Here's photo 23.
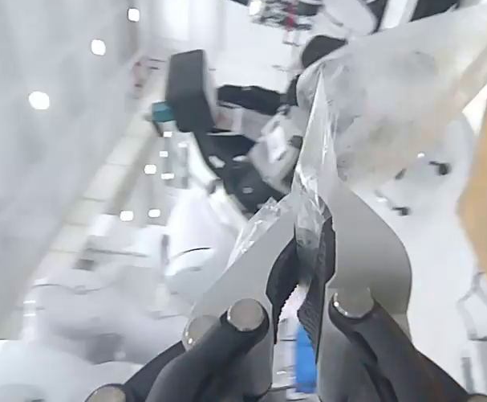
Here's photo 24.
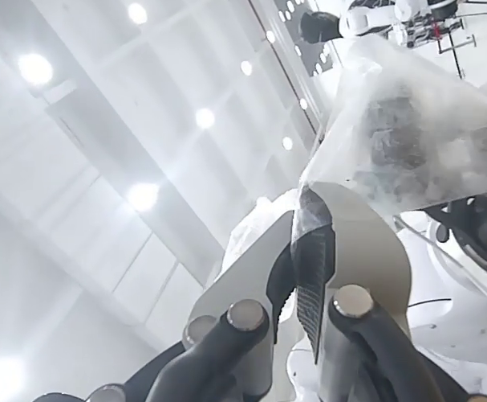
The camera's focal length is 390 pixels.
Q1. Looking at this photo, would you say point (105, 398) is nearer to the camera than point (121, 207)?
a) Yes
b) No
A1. a

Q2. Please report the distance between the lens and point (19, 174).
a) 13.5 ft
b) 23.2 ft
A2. a

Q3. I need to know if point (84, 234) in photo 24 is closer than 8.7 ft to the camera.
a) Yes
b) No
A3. b

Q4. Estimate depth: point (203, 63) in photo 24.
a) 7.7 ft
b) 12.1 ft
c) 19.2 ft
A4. c

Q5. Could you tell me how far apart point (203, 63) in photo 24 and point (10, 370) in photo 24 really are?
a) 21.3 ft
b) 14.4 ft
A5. b

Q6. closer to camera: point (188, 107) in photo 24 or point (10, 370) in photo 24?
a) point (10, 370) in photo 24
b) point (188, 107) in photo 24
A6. a

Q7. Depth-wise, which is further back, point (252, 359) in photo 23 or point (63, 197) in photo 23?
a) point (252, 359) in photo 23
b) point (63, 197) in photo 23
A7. b

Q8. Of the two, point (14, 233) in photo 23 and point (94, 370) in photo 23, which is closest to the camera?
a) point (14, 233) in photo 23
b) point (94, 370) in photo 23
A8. b

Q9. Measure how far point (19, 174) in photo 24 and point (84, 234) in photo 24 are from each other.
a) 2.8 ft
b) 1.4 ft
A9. a

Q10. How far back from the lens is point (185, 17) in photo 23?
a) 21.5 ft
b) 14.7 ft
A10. a

